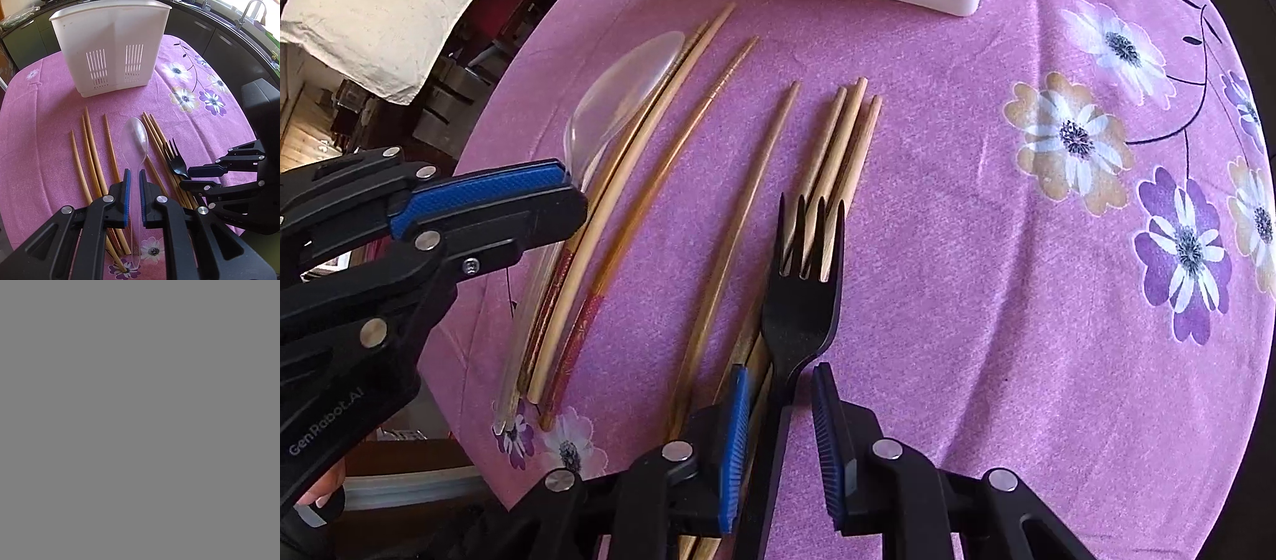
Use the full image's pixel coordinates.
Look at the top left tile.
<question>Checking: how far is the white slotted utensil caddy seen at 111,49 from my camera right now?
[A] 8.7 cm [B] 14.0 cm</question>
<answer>B</answer>
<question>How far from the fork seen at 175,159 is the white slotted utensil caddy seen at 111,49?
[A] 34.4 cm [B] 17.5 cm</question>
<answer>B</answer>
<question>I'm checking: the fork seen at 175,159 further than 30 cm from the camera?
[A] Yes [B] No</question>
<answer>B</answer>
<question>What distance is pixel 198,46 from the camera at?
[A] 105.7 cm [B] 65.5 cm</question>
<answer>B</answer>
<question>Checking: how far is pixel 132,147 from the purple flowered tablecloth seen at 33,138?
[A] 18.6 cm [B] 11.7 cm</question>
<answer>A</answer>
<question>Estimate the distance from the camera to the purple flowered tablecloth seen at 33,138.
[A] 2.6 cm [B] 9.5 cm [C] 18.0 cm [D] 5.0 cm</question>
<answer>C</answer>
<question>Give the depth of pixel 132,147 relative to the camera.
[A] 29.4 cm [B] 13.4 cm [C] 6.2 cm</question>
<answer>B</answer>
